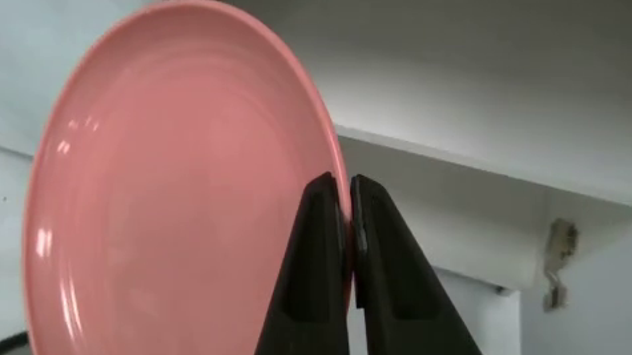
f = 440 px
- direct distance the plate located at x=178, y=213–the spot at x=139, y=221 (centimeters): 2.2
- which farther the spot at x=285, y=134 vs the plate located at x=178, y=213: plate located at x=178, y=213
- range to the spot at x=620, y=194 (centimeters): 32.3
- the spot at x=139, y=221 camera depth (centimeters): 17.9
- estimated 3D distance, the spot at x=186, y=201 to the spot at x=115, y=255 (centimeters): 4.5
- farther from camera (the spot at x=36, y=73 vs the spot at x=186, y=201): spot at x=36, y=73
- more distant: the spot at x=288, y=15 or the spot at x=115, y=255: spot at x=288, y=15
